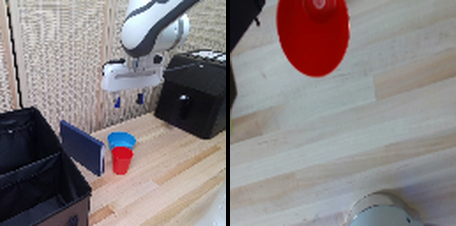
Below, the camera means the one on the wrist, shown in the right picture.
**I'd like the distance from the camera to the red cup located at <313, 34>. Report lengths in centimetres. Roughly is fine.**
Estimated at 28 cm.

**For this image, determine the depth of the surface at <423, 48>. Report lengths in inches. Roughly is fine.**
The camera is 12 in from the surface at <423, 48>.

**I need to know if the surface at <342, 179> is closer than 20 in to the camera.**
Yes

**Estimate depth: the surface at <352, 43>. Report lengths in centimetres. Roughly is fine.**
Looks like 31 cm.

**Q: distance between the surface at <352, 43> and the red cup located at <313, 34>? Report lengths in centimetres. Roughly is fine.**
I'd say 6 cm.

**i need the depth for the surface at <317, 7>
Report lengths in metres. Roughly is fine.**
0.29 m, roughly.

